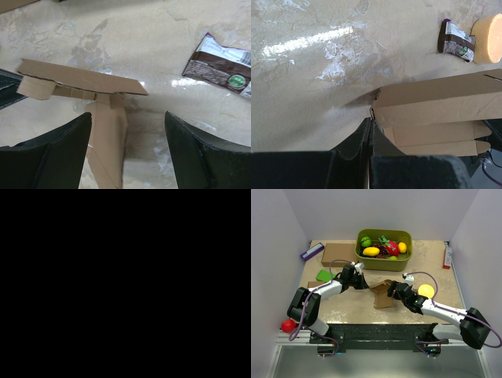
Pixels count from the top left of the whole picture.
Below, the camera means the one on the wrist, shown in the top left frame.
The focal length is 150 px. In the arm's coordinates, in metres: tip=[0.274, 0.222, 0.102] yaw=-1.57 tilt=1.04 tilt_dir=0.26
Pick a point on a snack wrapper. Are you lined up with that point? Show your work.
Snack wrapper: at (223, 71)
Where the gripper would land if lowered vertically: (151, 114)
Gap right in the image ≈ 0.093 m
Gap up in the image ≈ 0.050 m
Image right, in the arm's axes = (cos(yaw), sin(yaw)) = (cos(-1.57), sin(-1.57)) = (0.001, -1.000)
Image up, in the arm's axes = (-sin(yaw), cos(yaw)) = (1.000, 0.001)
Move = gap right × image right + gap up × image up = 0.093 × (0.001, -1.000) + 0.050 × (1.000, 0.001) = (0.050, -0.093) m
New position = tip + move = (0.274, 0.222) + (0.050, -0.093) = (0.324, 0.129) m
Distance to move = √(0.050² + (-0.093)²) = 0.106 m
Lined up (within 0.02 m)? 0.106 ≥ 0.02, so no
